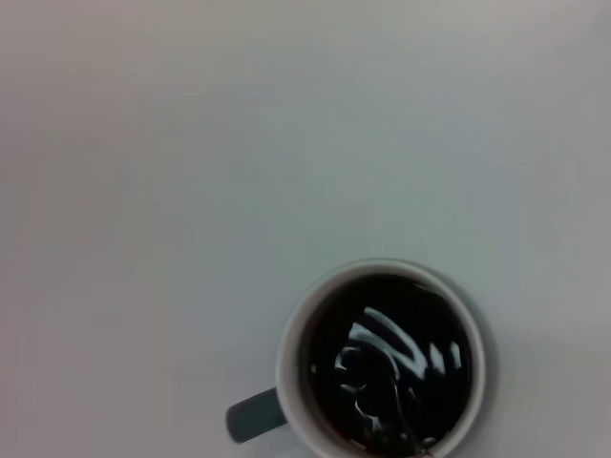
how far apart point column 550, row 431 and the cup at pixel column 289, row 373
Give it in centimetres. 13.3 centimetres
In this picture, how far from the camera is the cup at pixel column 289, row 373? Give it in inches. 9.1 inches
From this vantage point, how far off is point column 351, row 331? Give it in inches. 9.7 inches
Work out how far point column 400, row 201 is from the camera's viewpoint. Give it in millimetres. 315 millimetres
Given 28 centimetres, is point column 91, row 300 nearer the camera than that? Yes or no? No
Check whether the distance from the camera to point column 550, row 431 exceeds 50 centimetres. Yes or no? No
